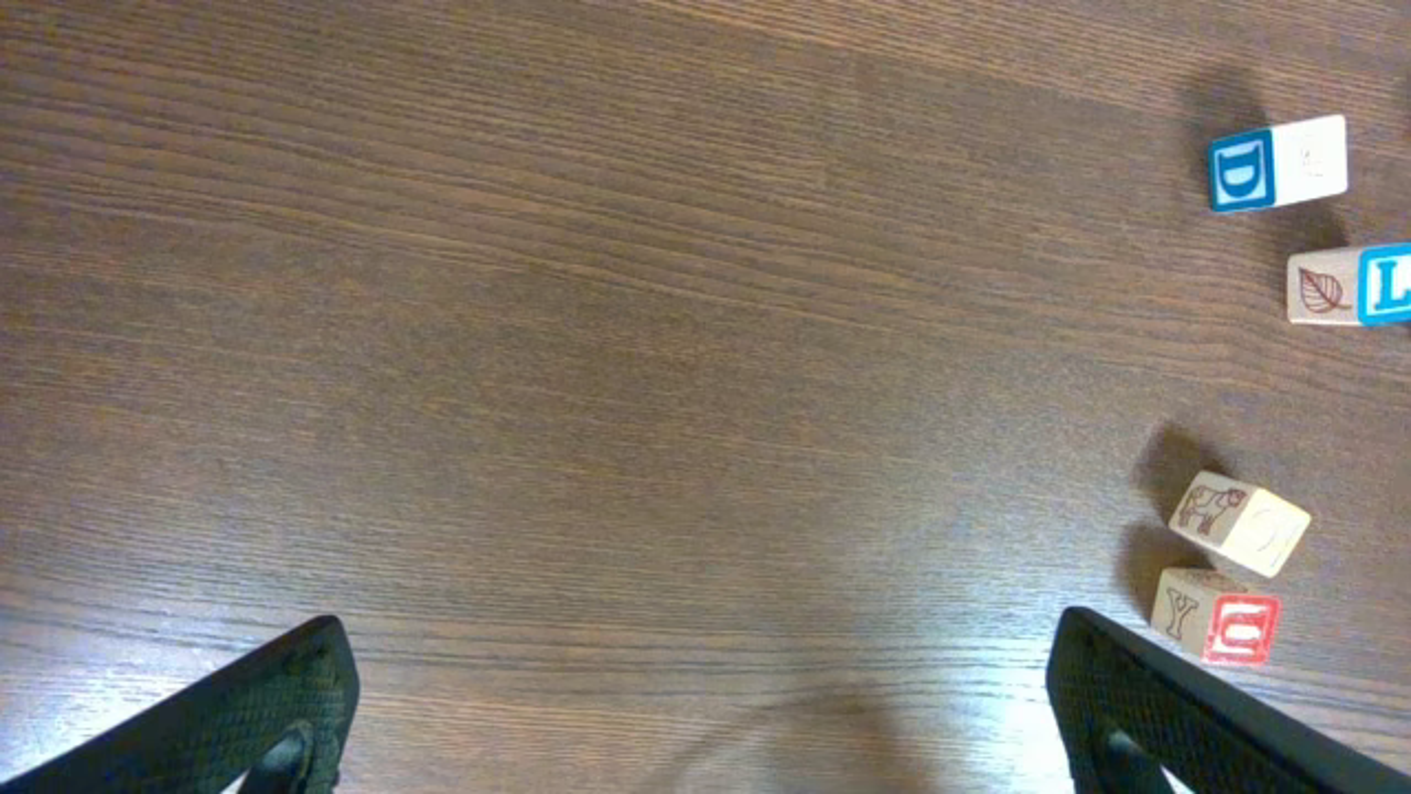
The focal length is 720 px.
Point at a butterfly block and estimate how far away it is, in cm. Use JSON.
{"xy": [1231, 519], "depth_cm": 29.4}
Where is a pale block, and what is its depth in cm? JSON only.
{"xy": [1350, 283], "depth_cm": 28.4}
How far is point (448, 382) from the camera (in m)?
0.276
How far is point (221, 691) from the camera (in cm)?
7.2
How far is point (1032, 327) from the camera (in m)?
0.302
